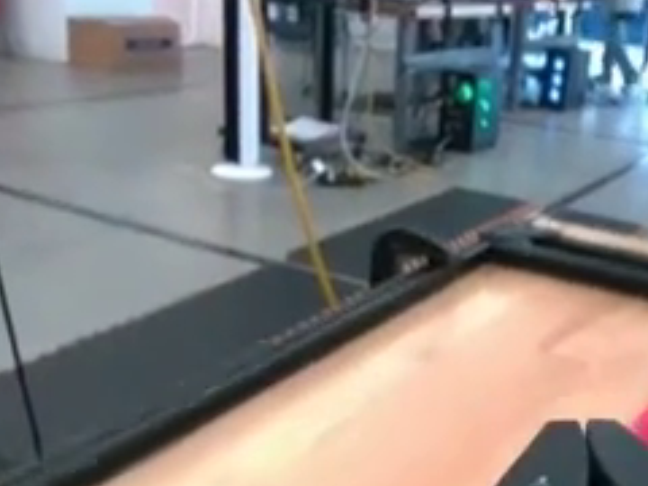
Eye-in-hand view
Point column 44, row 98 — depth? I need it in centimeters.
Around 599.3 centimeters.
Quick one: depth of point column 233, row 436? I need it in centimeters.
Roughly 50.5 centimeters.
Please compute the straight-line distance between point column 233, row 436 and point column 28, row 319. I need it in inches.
Close to 98.4 inches.
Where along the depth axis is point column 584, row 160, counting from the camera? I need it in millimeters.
5202 millimeters or so.
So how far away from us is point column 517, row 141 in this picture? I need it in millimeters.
Roughly 5612 millimeters.
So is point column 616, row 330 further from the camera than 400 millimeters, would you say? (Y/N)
Y
